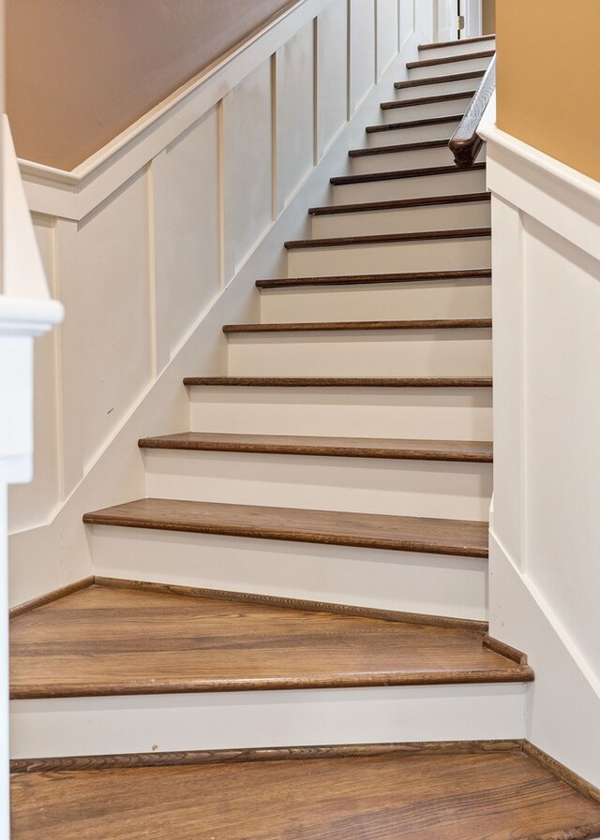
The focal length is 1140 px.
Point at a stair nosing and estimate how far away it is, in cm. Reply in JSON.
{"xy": [321, 447], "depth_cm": 322.6}
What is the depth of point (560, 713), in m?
2.556
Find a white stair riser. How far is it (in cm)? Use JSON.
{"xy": [265, 720], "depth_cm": 264.8}
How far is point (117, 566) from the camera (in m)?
3.237
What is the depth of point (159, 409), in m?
3.601
